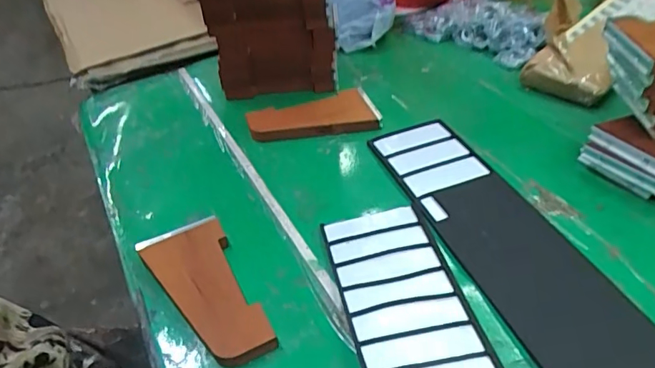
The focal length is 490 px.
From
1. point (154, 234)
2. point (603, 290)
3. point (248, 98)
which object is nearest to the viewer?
point (603, 290)

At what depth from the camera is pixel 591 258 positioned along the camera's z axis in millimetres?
424

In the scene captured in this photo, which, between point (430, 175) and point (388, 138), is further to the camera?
point (388, 138)

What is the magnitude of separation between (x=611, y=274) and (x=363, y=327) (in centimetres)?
21.7

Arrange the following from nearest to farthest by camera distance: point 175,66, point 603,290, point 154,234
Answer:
1. point 603,290
2. point 154,234
3. point 175,66

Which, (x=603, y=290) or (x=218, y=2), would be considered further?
(x=218, y=2)

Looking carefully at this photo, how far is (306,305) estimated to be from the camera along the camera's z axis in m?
0.417

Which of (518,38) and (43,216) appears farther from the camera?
(43,216)

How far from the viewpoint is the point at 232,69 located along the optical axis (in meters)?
0.662

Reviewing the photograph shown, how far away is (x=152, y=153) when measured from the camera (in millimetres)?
597

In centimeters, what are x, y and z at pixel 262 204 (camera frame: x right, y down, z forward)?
(-6.9, 2.2, 51.5)

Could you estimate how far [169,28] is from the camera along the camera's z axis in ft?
3.257

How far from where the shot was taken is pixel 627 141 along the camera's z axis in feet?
1.620

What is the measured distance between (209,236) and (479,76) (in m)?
0.445

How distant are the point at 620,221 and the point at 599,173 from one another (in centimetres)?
6.0

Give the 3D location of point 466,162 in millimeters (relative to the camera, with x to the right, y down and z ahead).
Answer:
(151, -23, 533)

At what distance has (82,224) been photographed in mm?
1523

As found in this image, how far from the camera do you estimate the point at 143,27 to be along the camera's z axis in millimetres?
1052

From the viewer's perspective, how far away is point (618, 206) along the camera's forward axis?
1.576 feet

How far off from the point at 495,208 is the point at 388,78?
1.033ft

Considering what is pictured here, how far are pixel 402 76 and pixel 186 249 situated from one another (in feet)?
1.338

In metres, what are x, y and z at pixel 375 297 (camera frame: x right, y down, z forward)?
(0.041, 0.096, 0.415)

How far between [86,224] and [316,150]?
47.25 inches
